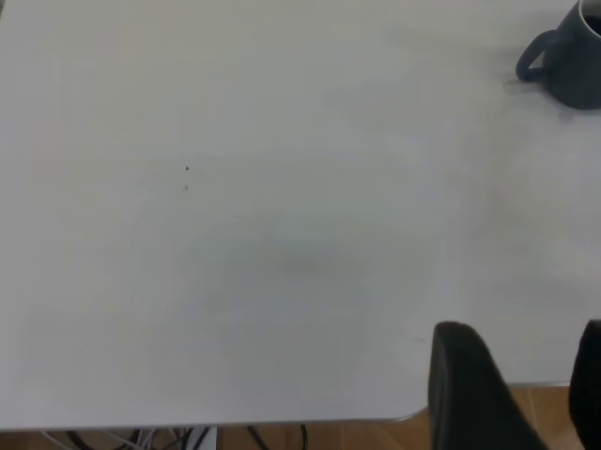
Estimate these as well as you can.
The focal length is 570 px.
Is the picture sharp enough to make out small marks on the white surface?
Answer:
Yes, a few small dark specks on the surface can be made out.
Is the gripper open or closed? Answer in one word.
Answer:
Open
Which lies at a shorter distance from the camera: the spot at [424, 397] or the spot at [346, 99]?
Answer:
The spot at [424, 397].
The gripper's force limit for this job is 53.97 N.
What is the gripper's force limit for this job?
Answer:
53.97 N
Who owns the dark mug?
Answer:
Can't tell from the photo.
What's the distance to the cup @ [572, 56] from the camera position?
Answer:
50.5 centimeters.
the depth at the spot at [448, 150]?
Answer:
55.0 centimeters.
